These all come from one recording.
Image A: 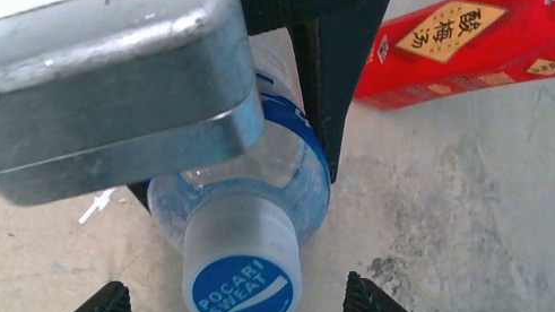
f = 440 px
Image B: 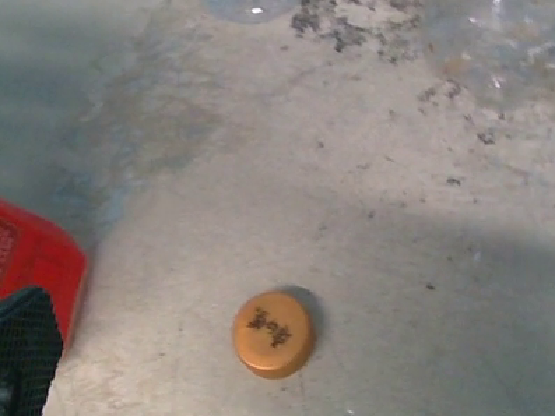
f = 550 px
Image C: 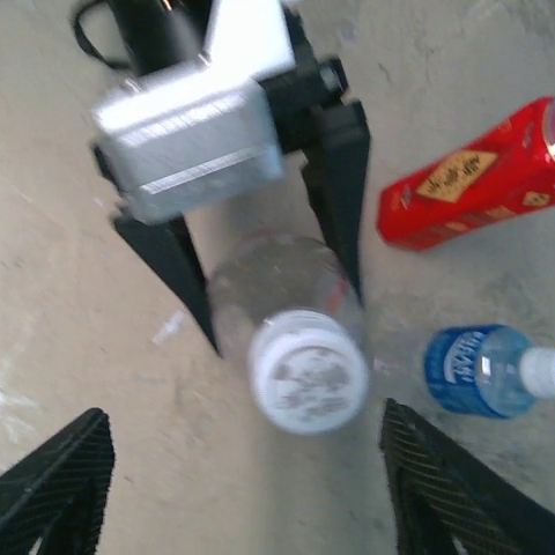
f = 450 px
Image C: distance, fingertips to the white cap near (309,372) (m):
0.026
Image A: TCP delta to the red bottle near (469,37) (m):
right 0.144, then up 0.010, then forward 0.209
